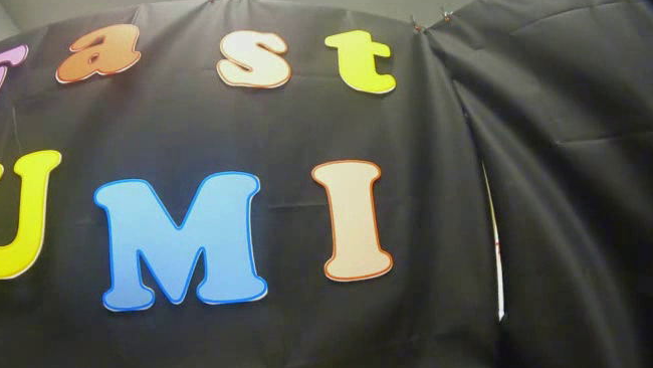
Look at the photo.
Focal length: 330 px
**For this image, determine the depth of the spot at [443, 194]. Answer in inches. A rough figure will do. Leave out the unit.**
30

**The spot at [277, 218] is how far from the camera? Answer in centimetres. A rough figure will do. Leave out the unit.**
63

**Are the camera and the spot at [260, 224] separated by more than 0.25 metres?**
Yes.

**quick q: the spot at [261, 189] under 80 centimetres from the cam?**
Yes.

